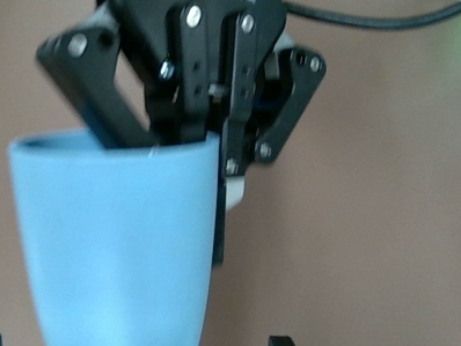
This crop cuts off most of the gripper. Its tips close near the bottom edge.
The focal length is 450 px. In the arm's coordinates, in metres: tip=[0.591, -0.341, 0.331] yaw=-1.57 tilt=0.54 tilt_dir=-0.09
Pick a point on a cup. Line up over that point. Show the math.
Cup: at (117, 221)
Going straight down, the gripper lands at: (137, 344)
Gap right in the picture ≈ -0.007 m
Gap up in the picture ≈ 0.038 m
Picture right, in the arm's axes = (cos(yaw), sin(yaw)) = (cos(-1.57), sin(-1.57)) = (0.001, -1.000)
Picture up, in the arm's axes = (-sin(yaw), cos(yaw)) = (1.000, 0.001)
Move = gap right · picture right + gap up · picture up = -0.007 · (0.001, -1.000) + 0.038 · (1.000, 0.001) = (0.038, 0.007) m
Target = tip + move = (0.591, -0.341) + (0.038, 0.007) = (0.629, -0.334) m
Length of the move = √(0.038² + 0.007²) = 0.039 m
Lined up to begin with (within 0.02 m)? 0.039 ≥ 0.02, so no
